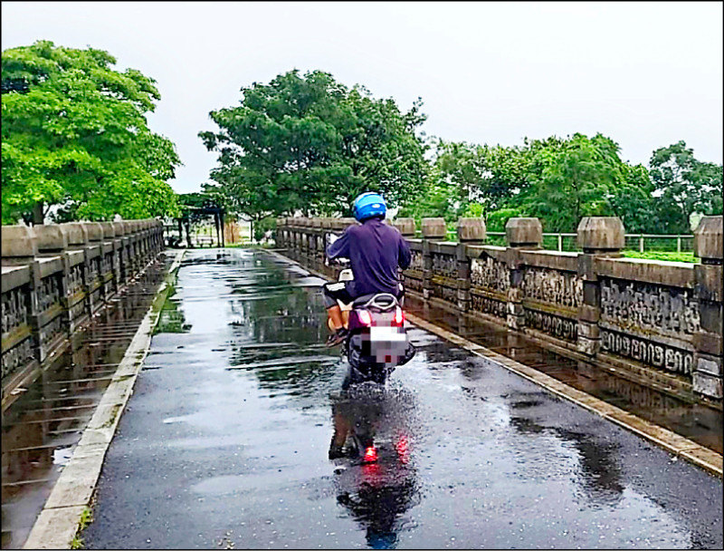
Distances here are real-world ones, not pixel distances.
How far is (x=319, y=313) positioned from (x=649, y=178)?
2089cm

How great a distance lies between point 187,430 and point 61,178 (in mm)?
11601

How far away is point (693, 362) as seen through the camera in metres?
7.79

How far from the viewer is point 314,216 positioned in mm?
40750

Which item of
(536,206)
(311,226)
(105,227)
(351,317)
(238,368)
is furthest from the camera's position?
(536,206)

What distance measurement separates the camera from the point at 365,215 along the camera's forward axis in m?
8.53

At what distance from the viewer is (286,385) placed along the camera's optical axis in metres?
9.09

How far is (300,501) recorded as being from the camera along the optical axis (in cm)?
545

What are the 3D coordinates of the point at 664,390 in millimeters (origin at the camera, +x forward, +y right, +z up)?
(8133, 2892, -1094)

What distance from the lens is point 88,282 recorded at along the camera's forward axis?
14.7m

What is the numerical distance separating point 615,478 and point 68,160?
13381 millimetres

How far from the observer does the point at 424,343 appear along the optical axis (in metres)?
11.7

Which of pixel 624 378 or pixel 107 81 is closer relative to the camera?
pixel 624 378

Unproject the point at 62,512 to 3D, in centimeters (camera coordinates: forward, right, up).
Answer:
(526, -185, -146)

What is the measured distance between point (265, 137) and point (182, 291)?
65.7 ft

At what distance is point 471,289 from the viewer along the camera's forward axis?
46.0 feet

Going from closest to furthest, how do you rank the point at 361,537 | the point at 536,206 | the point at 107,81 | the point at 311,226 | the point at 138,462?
the point at 361,537 < the point at 138,462 < the point at 107,81 < the point at 311,226 < the point at 536,206

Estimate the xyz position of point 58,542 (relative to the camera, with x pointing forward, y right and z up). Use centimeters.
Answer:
(480, -171, -150)

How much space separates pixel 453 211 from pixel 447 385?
37.6 meters

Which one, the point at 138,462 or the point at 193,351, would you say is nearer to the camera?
the point at 138,462

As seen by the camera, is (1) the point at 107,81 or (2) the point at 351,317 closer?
(2) the point at 351,317

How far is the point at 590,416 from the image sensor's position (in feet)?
24.4

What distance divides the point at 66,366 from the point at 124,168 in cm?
1413
